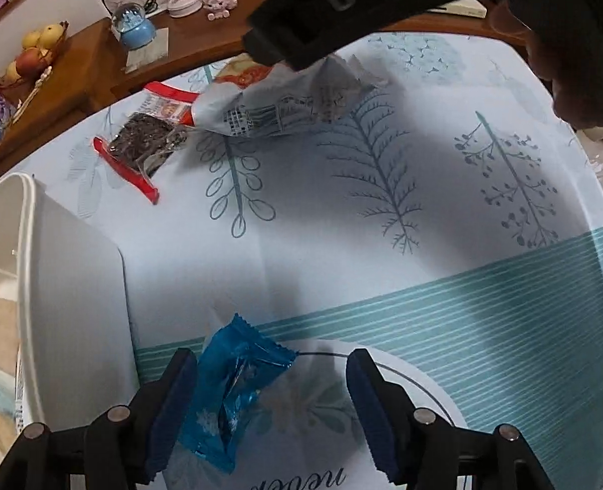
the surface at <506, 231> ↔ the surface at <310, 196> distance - 13 centimeters
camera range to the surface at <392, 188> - 17 centimeters
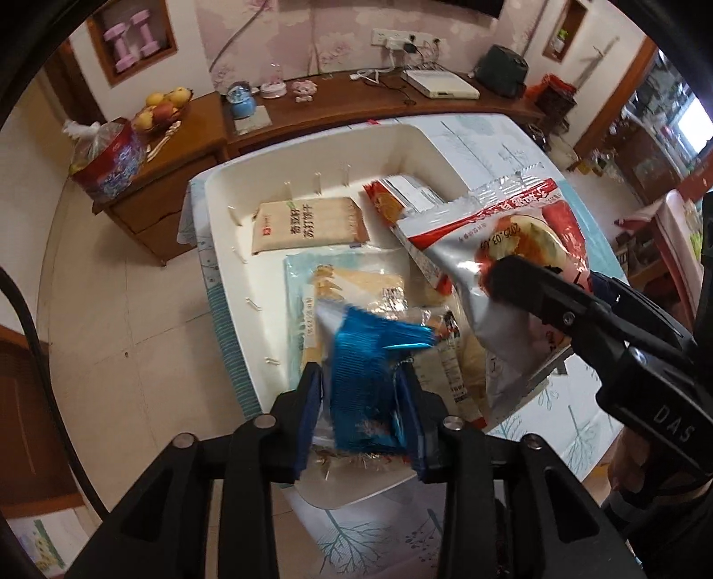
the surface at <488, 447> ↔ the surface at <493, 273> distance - 7 centimeters
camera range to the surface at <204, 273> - 28 centimeters
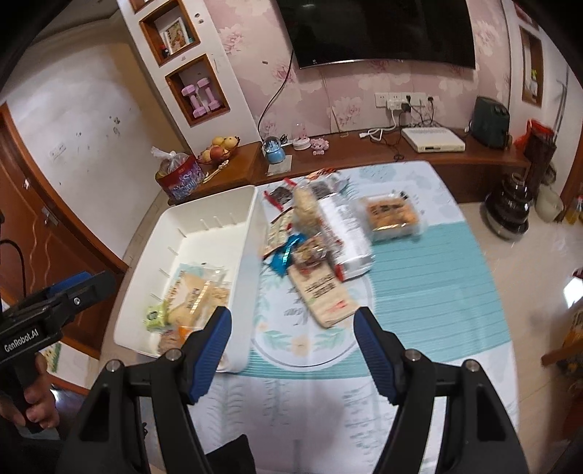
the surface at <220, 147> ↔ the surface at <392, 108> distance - 101 centimeters
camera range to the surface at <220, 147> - 103 centimeters
